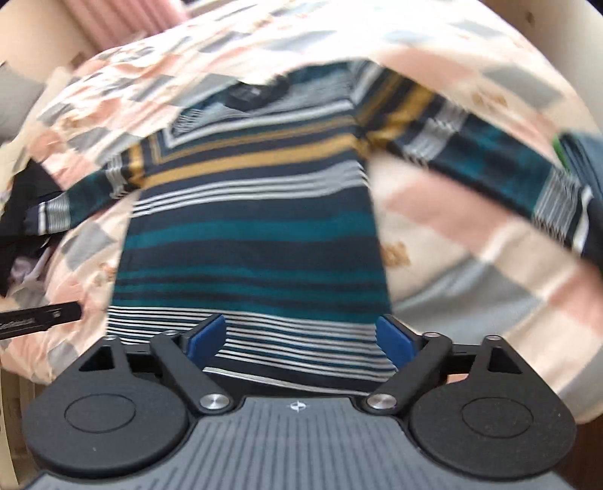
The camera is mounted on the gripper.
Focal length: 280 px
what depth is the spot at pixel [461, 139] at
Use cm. ~36.2 cm
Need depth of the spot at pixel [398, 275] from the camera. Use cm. ~32.7 cm
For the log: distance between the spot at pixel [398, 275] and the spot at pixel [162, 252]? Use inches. ~13.6 in
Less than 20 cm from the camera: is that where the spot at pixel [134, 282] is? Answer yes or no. no
